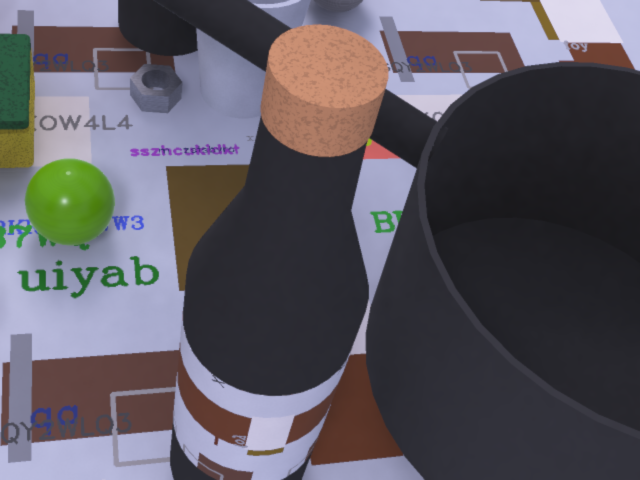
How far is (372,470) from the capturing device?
1.342ft

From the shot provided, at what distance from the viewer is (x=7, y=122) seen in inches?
17.76

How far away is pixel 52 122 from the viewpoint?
50.3 cm

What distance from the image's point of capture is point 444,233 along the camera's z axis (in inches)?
19.56

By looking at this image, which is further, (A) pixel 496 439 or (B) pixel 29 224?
(B) pixel 29 224

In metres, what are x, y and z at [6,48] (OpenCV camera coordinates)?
(-0.167, -0.102, 0.482)

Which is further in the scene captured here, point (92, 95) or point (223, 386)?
point (92, 95)

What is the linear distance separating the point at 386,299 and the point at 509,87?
0.115m

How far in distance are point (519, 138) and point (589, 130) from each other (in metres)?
0.036

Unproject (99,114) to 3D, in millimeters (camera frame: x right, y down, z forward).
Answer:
(-125, -71, 513)

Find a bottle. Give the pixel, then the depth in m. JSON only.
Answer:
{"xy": [280, 270], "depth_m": 0.259}

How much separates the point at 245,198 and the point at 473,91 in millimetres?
180

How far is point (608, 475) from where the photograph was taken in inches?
13.07

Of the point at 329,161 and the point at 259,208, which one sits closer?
the point at 329,161

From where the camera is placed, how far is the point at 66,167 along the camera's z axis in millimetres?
431

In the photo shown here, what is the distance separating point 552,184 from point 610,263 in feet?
0.188

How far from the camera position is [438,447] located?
0.386 meters

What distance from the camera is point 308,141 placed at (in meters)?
0.222
